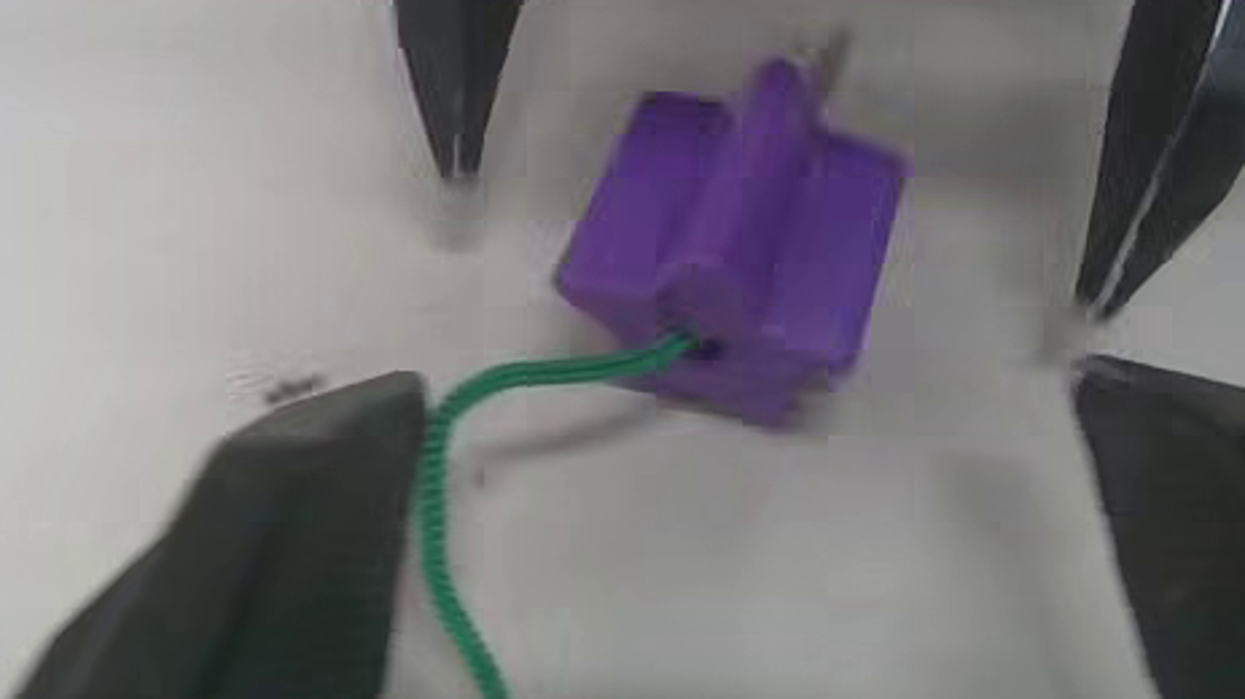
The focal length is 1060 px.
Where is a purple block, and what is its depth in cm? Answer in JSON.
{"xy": [738, 224], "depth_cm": 10.1}
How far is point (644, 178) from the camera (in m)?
0.12
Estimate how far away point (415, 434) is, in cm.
9.2
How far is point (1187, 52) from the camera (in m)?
0.11
